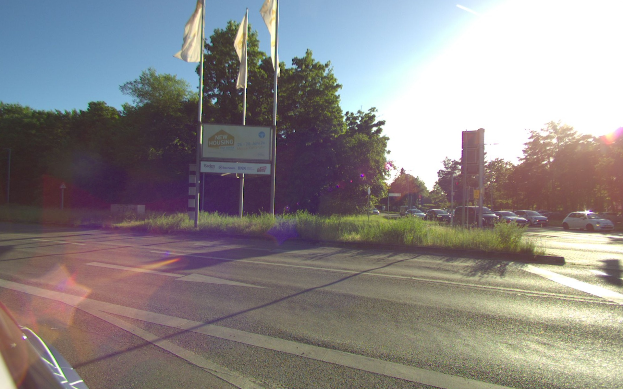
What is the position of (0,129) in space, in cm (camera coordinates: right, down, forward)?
(-5238, -1057, 5541)

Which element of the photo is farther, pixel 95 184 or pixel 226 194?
pixel 95 184

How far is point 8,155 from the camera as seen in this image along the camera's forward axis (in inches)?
1876

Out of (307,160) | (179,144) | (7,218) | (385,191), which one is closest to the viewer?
(7,218)

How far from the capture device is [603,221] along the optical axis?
2418 cm

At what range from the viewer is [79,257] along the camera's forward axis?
8.46 m

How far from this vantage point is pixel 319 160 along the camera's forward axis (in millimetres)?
31532

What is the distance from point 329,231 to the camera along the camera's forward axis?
37.7ft

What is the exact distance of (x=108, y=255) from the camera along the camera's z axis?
8.65m

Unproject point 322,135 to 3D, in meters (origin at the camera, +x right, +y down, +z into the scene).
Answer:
(1.49, -5.50, 31.52)

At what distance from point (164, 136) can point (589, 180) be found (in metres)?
73.8

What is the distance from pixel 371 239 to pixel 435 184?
71.1 m

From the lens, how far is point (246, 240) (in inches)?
467

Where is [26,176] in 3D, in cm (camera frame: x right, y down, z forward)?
(-4777, -280, 5518)

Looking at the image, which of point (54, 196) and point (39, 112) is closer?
point (54, 196)

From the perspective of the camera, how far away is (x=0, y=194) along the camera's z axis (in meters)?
48.0

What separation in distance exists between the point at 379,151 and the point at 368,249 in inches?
1094

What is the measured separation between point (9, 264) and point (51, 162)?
142ft

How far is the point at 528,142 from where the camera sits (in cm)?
7783

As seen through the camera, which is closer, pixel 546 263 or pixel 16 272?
pixel 16 272

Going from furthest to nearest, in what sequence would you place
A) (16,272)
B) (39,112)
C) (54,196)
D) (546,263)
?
(39,112)
(54,196)
(546,263)
(16,272)

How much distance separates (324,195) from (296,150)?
549 centimetres

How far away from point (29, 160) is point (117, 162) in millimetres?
22253
